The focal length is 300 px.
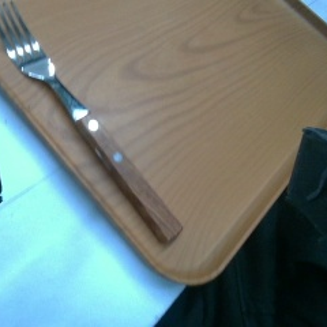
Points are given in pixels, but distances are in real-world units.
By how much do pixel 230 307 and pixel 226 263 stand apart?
3.2 centimetres

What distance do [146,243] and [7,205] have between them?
8.6 cm

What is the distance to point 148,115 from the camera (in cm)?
22.7

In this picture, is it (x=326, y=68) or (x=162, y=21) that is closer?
(x=162, y=21)

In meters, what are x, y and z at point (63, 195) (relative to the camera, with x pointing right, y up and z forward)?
(-0.062, -0.020, 0.178)

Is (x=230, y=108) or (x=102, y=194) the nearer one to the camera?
(x=102, y=194)

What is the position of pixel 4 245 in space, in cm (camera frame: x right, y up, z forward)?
(-8.6, -4.5, 15.1)

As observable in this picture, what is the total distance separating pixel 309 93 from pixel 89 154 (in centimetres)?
24.9

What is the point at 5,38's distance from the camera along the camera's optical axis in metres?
0.205

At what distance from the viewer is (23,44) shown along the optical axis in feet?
0.683

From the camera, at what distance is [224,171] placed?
0.769 ft

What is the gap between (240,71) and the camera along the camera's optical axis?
298 mm

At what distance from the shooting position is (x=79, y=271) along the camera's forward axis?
0.162 metres

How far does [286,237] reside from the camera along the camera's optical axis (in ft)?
0.784

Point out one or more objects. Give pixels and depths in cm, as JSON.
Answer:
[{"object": "tray", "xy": [217, 102], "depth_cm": 26.4}, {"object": "fork", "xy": [87, 125], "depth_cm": 19.8}]

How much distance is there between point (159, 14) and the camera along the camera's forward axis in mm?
288

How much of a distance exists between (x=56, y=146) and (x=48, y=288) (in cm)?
8.3

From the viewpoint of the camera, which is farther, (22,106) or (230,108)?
(230,108)
